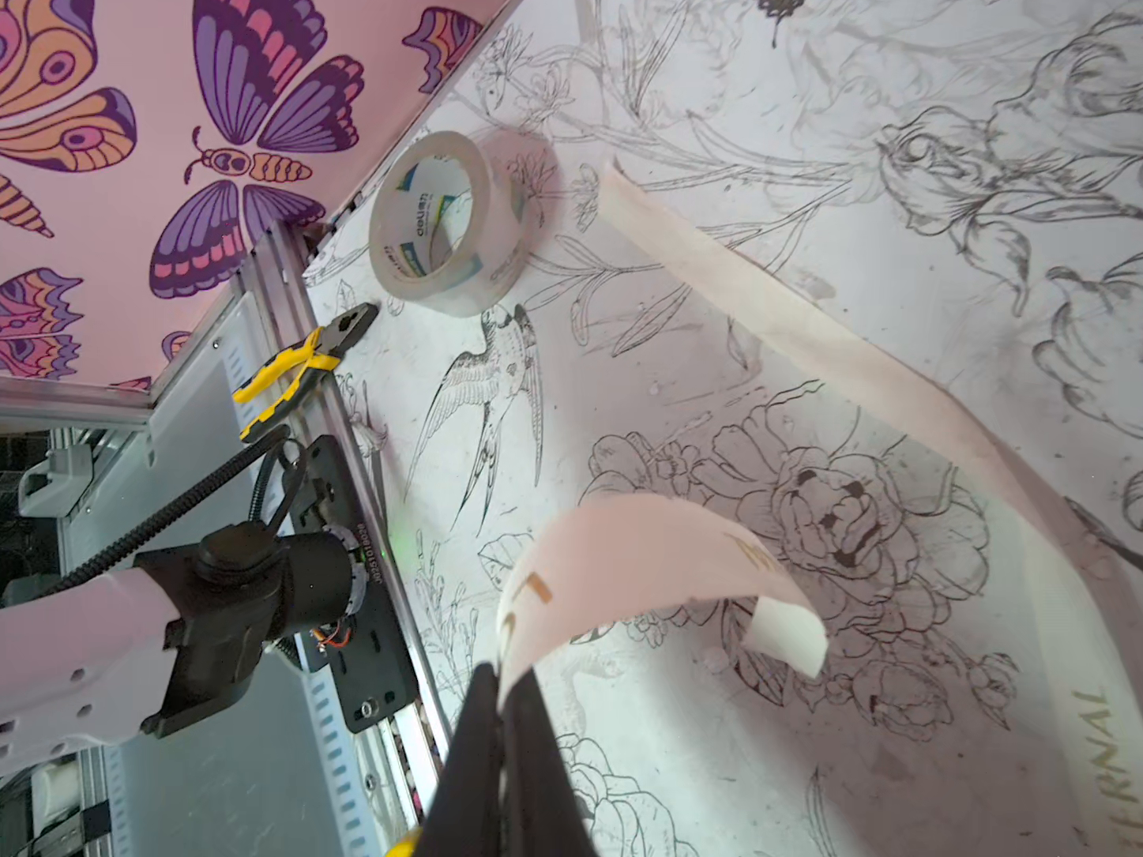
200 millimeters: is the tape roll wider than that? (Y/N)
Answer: N
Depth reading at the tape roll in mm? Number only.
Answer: 392
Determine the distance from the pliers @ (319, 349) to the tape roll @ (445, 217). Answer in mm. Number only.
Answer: 146
